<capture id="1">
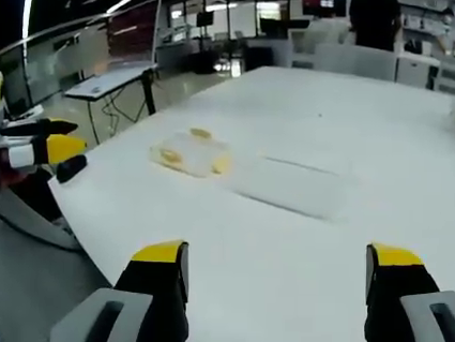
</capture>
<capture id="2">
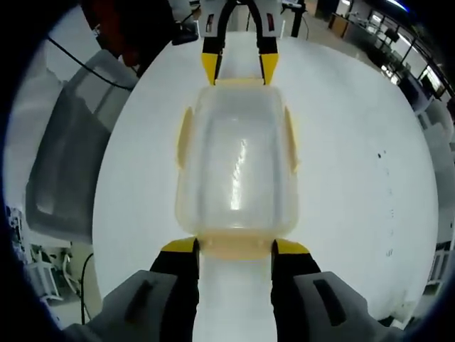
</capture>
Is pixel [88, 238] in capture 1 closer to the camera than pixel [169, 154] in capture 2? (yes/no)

No.

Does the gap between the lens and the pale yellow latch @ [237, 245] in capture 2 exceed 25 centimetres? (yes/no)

No.

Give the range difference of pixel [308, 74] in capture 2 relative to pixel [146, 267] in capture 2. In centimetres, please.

Roughly 10.5 centimetres.

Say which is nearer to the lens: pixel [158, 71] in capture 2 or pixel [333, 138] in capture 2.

Pixel [333, 138] in capture 2.

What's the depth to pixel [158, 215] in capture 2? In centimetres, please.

Roughly 19.2 centimetres.

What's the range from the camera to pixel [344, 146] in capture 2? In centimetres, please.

Roughly 21.1 centimetres.

